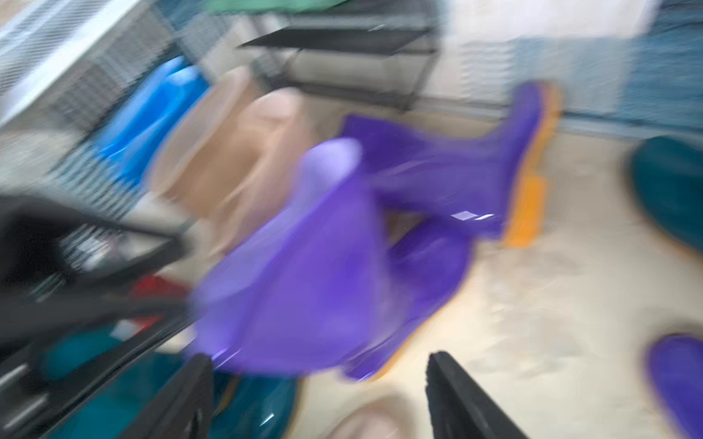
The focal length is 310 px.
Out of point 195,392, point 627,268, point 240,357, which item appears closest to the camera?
point 195,392

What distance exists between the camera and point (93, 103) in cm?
47.2

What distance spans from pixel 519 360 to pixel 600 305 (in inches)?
4.05

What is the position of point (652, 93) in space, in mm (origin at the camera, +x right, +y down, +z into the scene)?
(377, -150, 421)

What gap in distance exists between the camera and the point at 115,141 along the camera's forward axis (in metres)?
0.358

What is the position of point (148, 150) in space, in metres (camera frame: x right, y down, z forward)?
(-0.232, -0.073, 0.324)

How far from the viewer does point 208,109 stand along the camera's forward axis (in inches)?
12.79

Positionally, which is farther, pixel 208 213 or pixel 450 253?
pixel 450 253

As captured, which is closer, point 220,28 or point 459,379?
point 459,379

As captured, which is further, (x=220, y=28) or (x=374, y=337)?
(x=220, y=28)

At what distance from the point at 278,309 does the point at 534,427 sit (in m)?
0.296

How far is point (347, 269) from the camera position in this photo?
25.5 centimetres

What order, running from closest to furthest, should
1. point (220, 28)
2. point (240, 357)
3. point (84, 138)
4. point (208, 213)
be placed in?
point (240, 357) → point (208, 213) → point (84, 138) → point (220, 28)

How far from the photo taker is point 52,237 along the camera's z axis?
141 mm

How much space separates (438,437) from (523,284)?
0.355m

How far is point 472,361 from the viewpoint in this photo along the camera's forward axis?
1.244ft

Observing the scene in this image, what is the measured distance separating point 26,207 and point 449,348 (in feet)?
1.325

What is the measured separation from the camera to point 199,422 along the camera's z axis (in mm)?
86

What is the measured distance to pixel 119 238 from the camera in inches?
6.56

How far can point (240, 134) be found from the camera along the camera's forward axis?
0.322 metres

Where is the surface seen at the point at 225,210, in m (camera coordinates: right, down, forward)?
(-0.100, -0.007, 0.231)

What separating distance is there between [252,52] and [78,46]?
361mm

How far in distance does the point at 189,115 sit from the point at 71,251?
21.3cm
